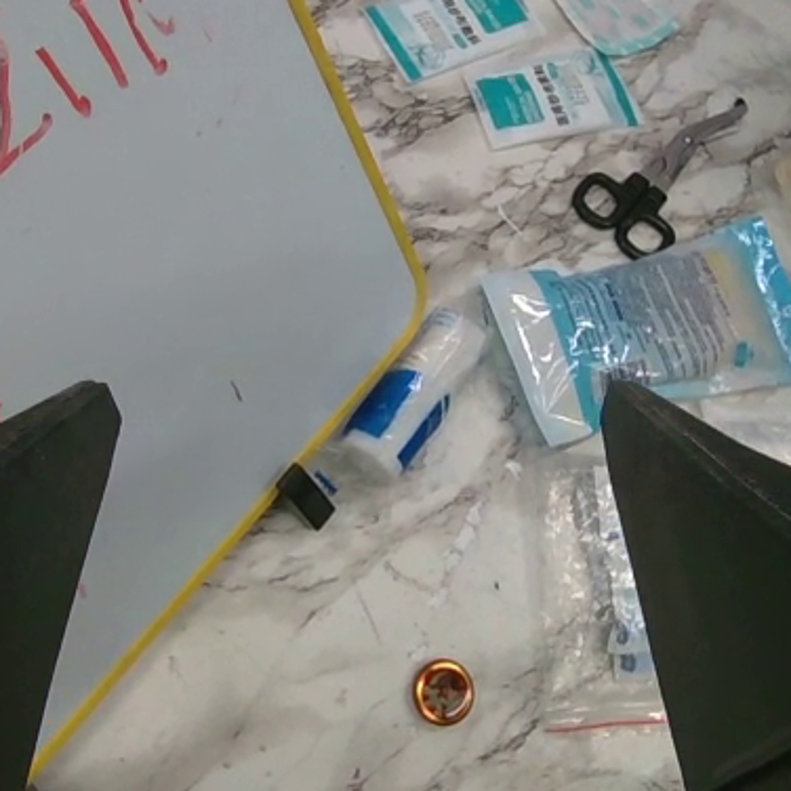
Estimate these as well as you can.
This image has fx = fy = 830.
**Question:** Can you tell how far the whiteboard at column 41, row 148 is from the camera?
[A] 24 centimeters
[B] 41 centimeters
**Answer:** [A]

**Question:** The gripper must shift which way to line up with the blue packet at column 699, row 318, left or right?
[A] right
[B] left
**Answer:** [A]

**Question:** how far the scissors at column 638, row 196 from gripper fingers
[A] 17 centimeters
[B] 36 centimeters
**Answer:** [B]

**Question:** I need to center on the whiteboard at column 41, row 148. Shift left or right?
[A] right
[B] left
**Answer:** [B]

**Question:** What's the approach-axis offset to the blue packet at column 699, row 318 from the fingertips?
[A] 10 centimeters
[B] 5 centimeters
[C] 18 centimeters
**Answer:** [C]

